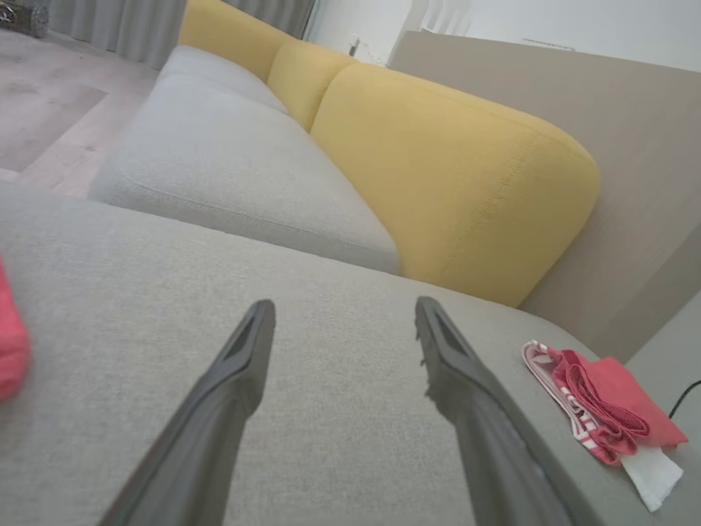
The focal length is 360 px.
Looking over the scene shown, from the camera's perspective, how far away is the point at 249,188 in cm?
61.1

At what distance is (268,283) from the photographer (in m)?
0.345

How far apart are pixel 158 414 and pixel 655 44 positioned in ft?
4.675

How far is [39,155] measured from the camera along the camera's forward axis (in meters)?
1.080

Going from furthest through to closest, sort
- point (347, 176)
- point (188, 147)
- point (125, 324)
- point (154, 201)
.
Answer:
point (347, 176)
point (188, 147)
point (154, 201)
point (125, 324)

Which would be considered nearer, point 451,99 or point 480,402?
point 480,402

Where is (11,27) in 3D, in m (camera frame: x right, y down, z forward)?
(-2.206, -1.542, 2.192)

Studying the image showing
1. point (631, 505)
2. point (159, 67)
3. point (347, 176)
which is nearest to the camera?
point (631, 505)

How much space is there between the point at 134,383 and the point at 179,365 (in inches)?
1.12

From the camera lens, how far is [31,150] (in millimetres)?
1076

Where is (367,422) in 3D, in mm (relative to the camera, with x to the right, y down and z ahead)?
(12, 114, 249)

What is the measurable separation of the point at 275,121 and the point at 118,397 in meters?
1.150

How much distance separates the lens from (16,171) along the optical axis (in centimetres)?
95.4

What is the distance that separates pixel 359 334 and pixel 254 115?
0.972 metres

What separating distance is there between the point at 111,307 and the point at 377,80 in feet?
3.729

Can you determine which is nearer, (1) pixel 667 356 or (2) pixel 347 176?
(1) pixel 667 356

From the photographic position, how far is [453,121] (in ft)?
2.619

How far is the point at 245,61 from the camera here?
2.492m

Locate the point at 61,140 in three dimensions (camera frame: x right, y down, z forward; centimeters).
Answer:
(-102.4, -43.6, 122.8)

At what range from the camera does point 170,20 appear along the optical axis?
9.664ft

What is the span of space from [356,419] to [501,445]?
20.3cm

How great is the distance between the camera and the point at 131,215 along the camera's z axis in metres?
0.364

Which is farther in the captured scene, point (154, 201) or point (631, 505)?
point (154, 201)
